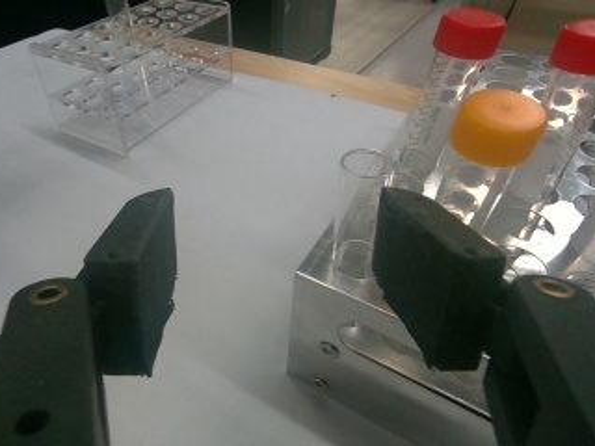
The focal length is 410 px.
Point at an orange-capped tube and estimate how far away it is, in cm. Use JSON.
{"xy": [501, 119], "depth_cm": 10.0}
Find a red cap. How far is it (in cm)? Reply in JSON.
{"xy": [469, 32], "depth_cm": 13.4}
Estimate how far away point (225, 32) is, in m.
0.379
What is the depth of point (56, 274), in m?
0.233
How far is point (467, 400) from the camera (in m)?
0.131
